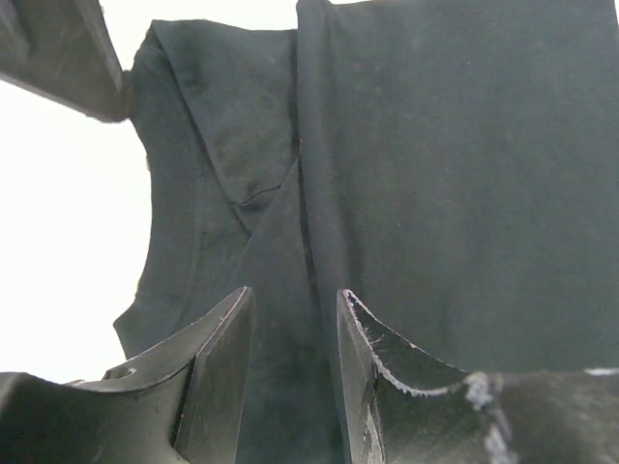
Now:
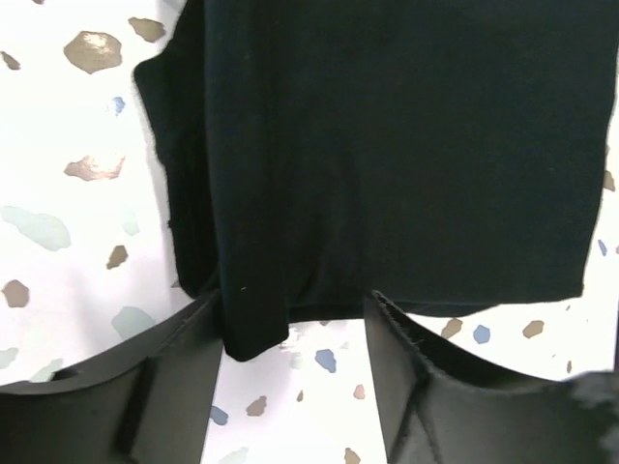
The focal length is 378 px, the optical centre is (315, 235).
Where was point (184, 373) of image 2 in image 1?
on the gripper
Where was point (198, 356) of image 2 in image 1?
on the gripper
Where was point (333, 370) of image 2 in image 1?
out of view
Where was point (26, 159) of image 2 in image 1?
[108, 360]
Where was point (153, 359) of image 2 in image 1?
on the gripper
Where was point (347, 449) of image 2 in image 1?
out of view
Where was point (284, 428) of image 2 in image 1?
out of view
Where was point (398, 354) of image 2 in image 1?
on the gripper
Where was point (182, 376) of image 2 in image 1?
on the gripper
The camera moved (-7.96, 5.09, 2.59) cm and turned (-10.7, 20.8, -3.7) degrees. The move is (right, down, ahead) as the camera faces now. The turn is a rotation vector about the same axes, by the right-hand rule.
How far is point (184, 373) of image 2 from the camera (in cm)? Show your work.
Same point in image 1: it moves with the camera, so can't triangulate
Depth by eye ≈ 9.6 cm
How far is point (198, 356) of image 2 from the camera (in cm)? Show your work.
Same point in image 1: it moves with the camera, so can't triangulate
Depth by eye ≈ 10.9 cm
